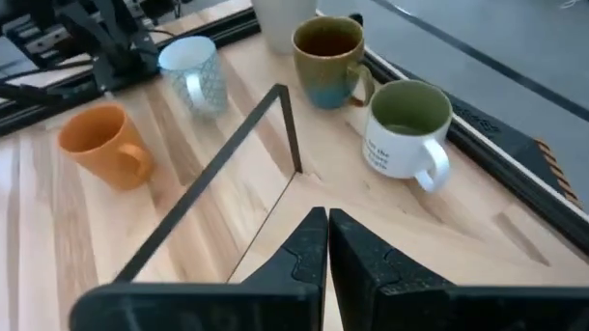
**Question:** Which is the more faraway one, the spot at pixel column 419, row 26 or the spot at pixel column 526, row 111?
**Answer:** The spot at pixel column 419, row 26

**Question:** How far away does the spot at pixel column 338, row 139 sit from the point where this was shot?
**Answer:** 46 cm

**Question:** So is the spot at pixel column 287, row 7 further from the camera than 30 cm, would you say? Reply YES or NO.
**Answer:** YES

**Question:** Is the spot at pixel column 47, row 141 or is the spot at pixel column 470, row 53 the farther one from the camera?
**Answer:** The spot at pixel column 470, row 53

